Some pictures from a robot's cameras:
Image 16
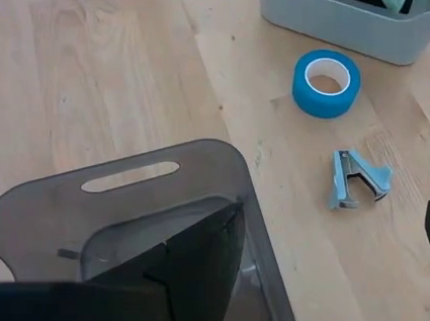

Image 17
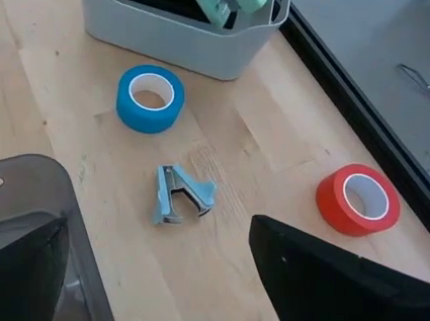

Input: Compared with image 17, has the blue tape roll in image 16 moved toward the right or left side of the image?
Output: right
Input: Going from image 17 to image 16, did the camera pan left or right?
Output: left
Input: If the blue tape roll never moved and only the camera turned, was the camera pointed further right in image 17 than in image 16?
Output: yes
